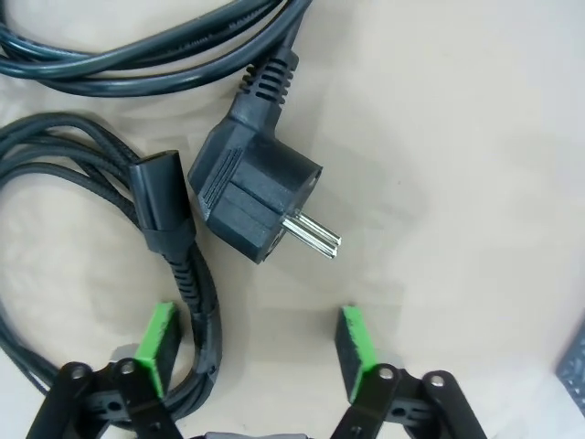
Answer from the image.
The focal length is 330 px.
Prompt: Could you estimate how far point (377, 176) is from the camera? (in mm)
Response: 125

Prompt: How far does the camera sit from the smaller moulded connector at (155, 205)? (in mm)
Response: 97

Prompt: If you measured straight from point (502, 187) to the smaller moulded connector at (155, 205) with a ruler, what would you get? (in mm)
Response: 143

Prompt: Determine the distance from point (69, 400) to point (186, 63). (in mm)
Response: 114

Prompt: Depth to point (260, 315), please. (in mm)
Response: 144

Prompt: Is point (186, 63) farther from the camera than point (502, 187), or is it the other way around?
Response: point (502, 187)

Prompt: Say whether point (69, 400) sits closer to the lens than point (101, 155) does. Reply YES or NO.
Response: YES

